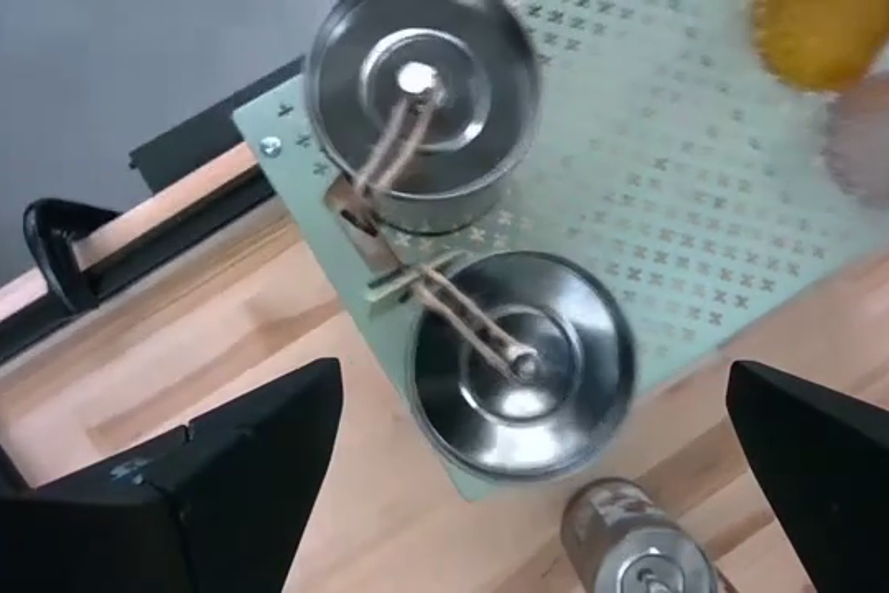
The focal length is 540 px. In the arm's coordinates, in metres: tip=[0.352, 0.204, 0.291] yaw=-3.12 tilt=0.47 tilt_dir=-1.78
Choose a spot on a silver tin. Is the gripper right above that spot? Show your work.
Silver tin: pixel (519, 430)
Going straight down, the gripper lands at: (500, 383)
Error right in the picture ≈ 0.007 m
Error up in the picture ≈ -0.014 m
Picture right, in the arm's axes = (cos(yaw), sin(yaw)) = (cos(-3.12), sin(-3.12)) = (-1.000, -0.022)
Picture up, in the arm's axes = (-sin(yaw), cos(yaw)) = (0.022, -1.000)
Move = error right · picture right + error up · picture up = 0.007 · (-1.000, -0.022) + (-0.014) · (0.022, -1.000) = (-0.007, 0.014) m
New position = tip + move = (0.352, 0.204) + (-0.007, 0.014) = (0.345, 0.218) m
Length of the move = √((-0.007)² + 0.014²) = 0.016 m
Lined up (within 0.02 m)? 0.016 < 0.02, so yes
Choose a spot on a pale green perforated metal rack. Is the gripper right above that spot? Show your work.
Pale green perforated metal rack: pixel (672, 188)
Going straight down, the gripper lands at: (500, 383)
Error right in the picture ≈ 0.098 m
Error up in the picture ≈ 0.092 m
Picture right, in the arm's axes = (cos(yaw), sin(yaw)) = (cos(-3.12), sin(-3.12)) = (-1.000, -0.022)
Picture up, in the arm's axes = (-sin(yaw), cos(yaw)) = (0.022, -1.000)
Move = error right · picture right + error up · picture up = 0.098 · (-1.000, -0.022) + 0.092 · (0.022, -1.000) = (-0.096, -0.094) m
New position = tip + move = (0.352, 0.204) + (-0.096, -0.094) = (0.256, 0.110) m
Length of the move = √((-0.096)² + (-0.094)²) = 0.134 m
Lined up (within 0.02 m)? 0.134 ≥ 0.02, so no
